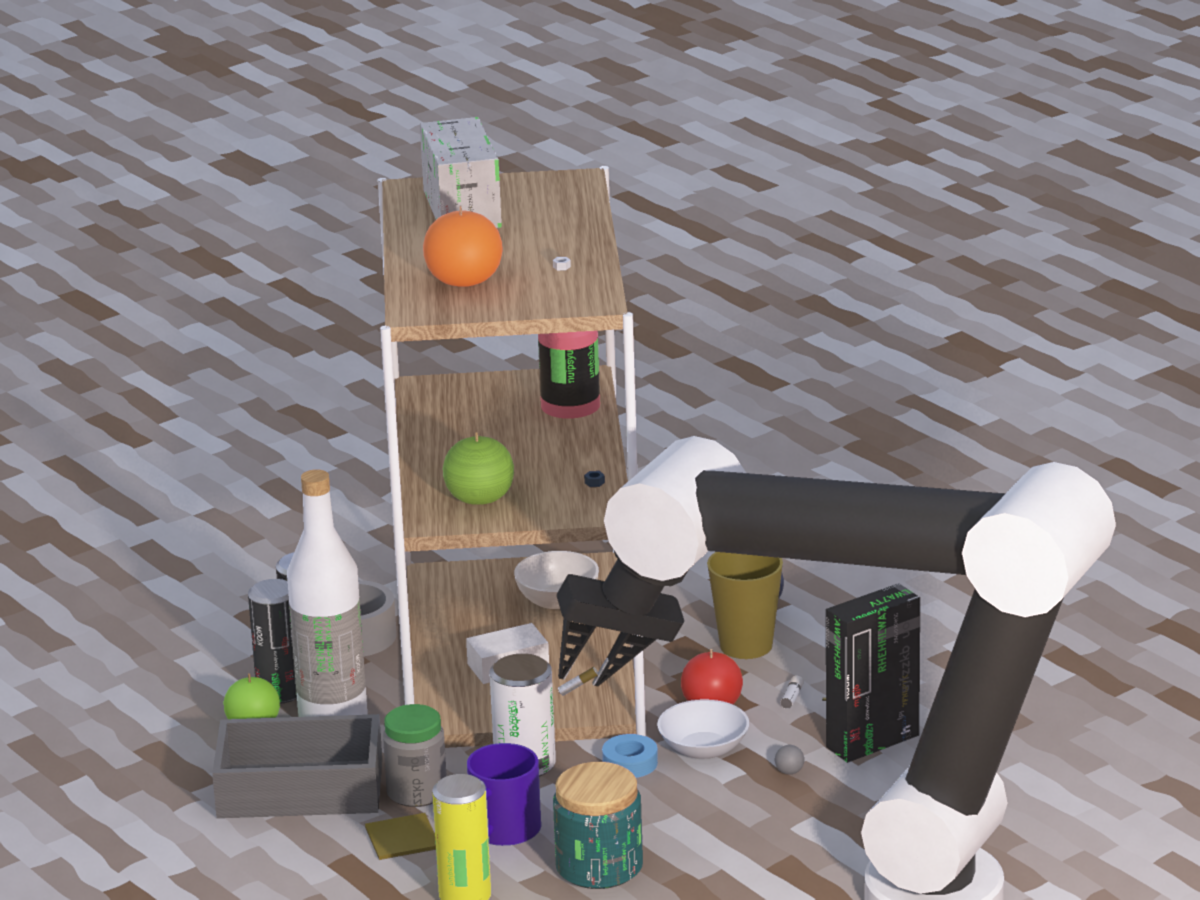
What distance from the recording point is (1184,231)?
16.971ft

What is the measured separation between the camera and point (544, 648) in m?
4.111

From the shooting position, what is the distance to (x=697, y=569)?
171.25 inches

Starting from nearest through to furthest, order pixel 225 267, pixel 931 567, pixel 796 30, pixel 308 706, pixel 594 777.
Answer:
1. pixel 931 567
2. pixel 594 777
3. pixel 308 706
4. pixel 225 267
5. pixel 796 30

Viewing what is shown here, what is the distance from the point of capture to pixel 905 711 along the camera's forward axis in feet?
13.047

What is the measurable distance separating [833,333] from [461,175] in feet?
3.499

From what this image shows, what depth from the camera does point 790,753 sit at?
12.876 feet

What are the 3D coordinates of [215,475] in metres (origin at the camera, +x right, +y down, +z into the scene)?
(-0.479, 0.032, 4.604)

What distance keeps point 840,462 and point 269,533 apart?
2.337ft

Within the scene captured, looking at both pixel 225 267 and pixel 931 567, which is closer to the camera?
pixel 931 567

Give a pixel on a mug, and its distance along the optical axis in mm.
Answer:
(509, 791), 3807 mm

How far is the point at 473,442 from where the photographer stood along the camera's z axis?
3930 mm

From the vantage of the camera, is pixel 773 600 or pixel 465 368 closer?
pixel 773 600

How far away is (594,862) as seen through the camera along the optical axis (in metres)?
3.738

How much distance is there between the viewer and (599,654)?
13.610ft

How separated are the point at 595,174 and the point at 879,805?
86.7cm

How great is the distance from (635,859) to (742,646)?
17.90 inches

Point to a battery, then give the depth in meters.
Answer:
[578, 681], 3.828 meters

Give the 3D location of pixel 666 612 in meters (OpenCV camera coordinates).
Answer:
(0.068, 0.166, 3.784)
